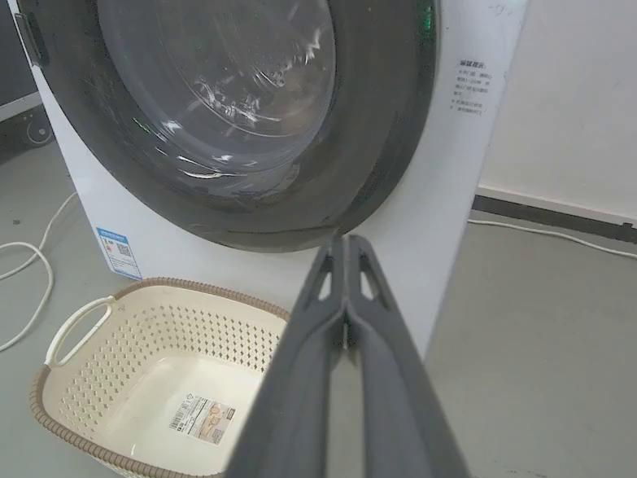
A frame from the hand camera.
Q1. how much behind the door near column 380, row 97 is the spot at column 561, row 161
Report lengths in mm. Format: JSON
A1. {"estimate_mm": 522}

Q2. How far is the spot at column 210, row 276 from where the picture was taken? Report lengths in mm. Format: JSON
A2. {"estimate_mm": 676}

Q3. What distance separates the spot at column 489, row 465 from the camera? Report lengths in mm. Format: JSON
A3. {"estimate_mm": 551}

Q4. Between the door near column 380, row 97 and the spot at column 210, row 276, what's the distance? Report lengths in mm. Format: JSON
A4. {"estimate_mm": 449}

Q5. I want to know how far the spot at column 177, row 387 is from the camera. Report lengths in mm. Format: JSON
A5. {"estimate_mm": 637}

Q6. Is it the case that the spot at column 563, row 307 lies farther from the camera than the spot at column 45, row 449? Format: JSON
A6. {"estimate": true}

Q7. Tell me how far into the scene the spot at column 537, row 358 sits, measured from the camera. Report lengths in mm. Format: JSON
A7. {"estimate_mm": 681}

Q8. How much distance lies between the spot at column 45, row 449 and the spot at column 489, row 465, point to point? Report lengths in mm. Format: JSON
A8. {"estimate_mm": 623}

